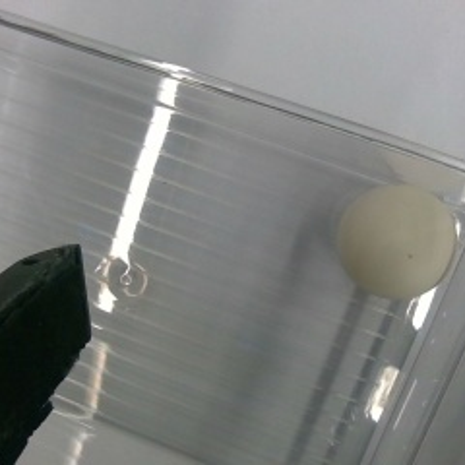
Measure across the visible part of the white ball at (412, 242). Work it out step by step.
True size ≈ 4.2 cm
Edge pixels: (338, 242), (454, 242)
Size in pixels = 454 - 338 = 116 px
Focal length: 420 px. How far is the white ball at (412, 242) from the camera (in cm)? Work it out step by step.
Depth = focal length × true size / size in pixels = 420 × 4.2 / 116 = 15.2 cm
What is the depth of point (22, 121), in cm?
18.8
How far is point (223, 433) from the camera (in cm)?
20.0
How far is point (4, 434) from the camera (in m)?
0.06
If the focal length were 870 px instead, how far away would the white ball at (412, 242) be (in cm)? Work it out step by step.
Depth = focal length × true size / size in pixels = 870 × 4.2 / 116 = 31.5 cm
